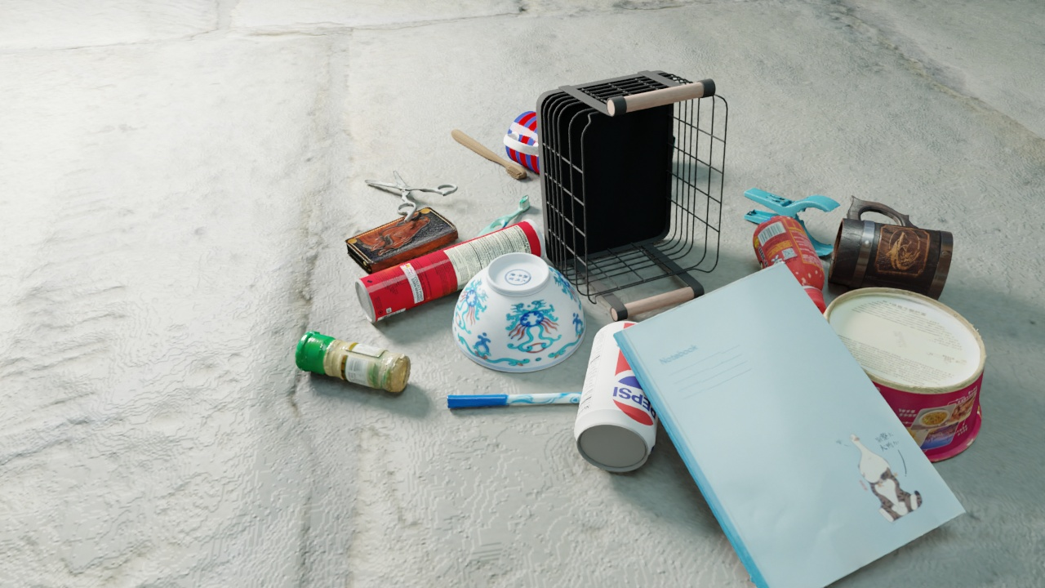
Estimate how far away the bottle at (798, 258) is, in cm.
82.3
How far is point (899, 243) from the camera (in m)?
0.789
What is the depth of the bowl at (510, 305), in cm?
78.5
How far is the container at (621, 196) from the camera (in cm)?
80.3
